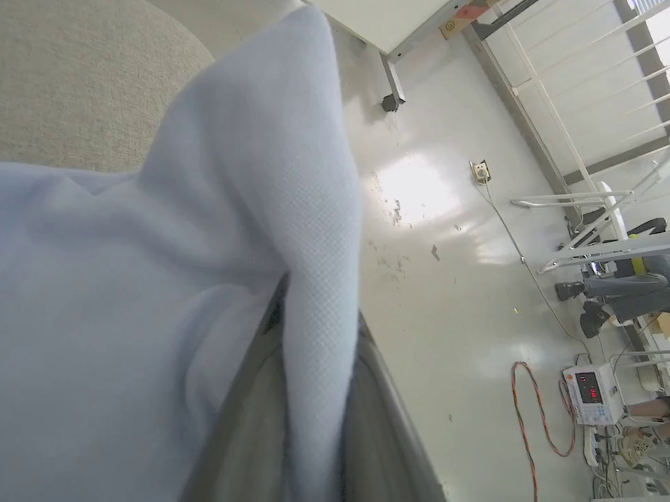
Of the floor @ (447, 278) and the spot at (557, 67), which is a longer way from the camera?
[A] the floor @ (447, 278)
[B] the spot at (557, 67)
B
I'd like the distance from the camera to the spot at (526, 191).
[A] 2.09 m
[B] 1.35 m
A
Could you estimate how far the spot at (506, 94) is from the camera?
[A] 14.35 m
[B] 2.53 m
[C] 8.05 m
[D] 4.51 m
B
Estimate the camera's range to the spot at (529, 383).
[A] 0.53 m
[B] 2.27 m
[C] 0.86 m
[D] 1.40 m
D
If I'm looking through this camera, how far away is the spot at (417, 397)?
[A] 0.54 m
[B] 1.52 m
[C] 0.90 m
C
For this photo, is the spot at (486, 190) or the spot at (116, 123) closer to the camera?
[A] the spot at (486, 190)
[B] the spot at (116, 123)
B
